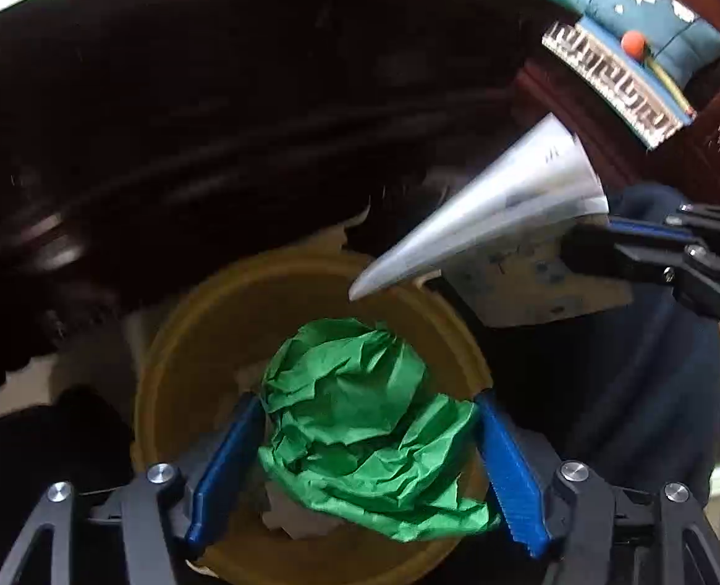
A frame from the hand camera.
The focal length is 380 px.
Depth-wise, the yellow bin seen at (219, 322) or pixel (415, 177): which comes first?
the yellow bin seen at (219, 322)
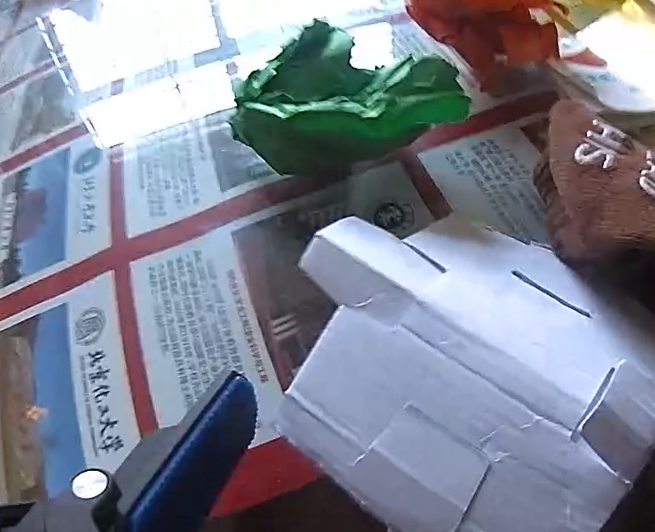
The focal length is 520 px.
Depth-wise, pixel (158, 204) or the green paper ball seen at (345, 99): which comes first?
the green paper ball seen at (345, 99)
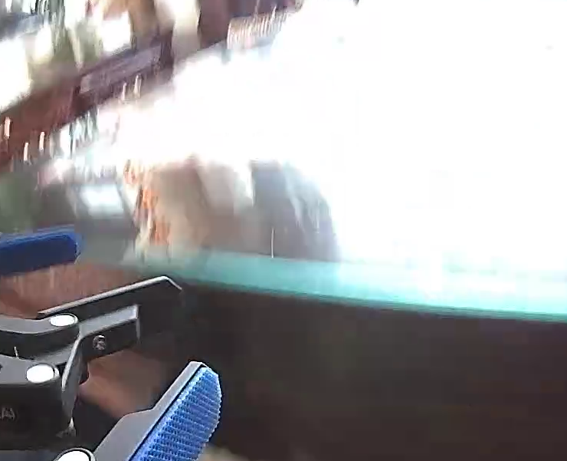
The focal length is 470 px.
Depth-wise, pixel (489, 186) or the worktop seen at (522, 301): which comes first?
the worktop seen at (522, 301)
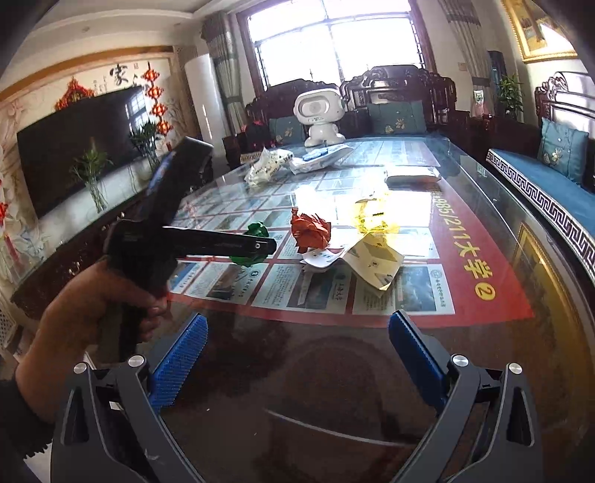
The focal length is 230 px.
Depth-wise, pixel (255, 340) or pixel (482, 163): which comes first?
pixel (255, 340)
